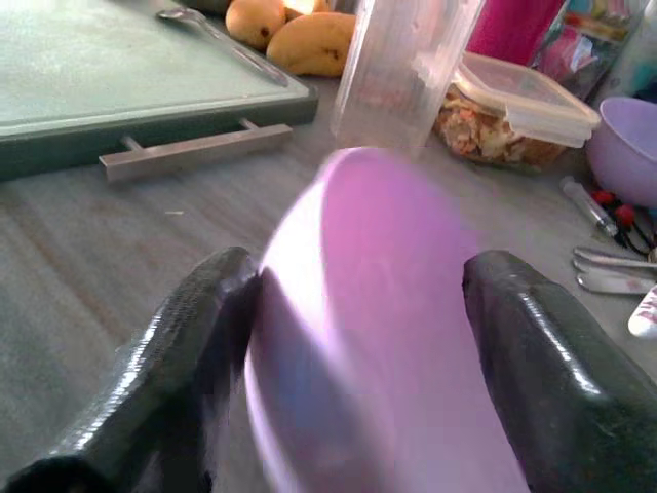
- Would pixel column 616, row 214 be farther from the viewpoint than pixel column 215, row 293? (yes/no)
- yes
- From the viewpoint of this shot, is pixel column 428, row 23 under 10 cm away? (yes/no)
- no
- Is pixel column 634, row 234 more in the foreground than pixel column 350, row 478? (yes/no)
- no
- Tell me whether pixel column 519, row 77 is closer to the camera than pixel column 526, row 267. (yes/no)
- no
